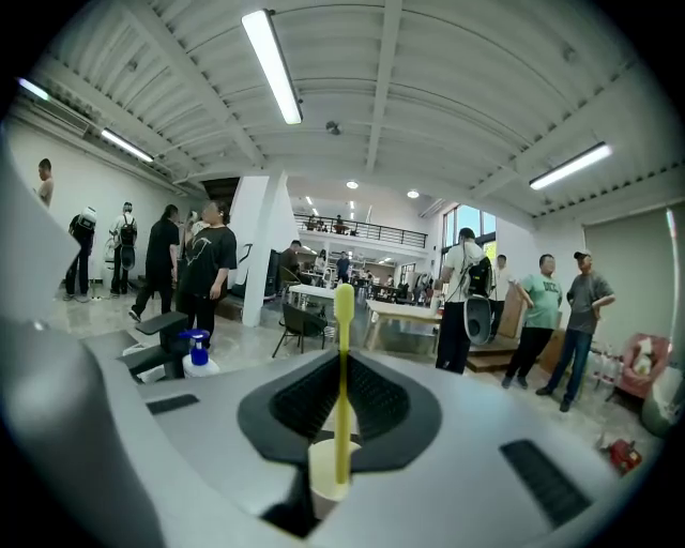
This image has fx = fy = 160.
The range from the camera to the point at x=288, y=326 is 159.9 centimeters.
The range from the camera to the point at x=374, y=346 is 167.1 centimeters.
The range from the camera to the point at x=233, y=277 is 272.9 centimeters.
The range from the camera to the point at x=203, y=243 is 117.5 centimeters.
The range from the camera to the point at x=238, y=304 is 231.2 centimeters.
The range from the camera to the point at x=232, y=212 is 245.2 centimeters.
